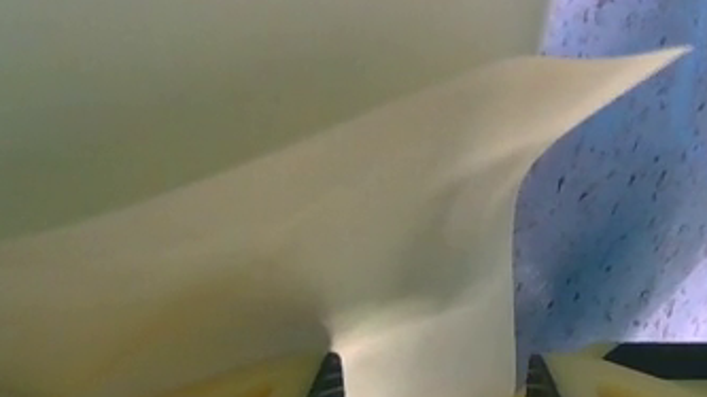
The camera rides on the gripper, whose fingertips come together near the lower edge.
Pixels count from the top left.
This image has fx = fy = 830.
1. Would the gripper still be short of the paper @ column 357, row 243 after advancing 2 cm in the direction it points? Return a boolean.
false
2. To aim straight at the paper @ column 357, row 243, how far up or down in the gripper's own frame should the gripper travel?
1.6 cm up
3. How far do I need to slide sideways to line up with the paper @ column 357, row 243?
0.8 cm left
